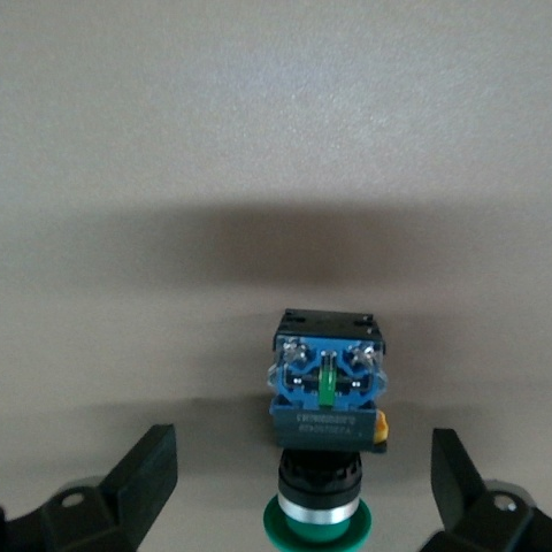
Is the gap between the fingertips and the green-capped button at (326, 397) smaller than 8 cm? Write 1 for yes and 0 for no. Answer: 1
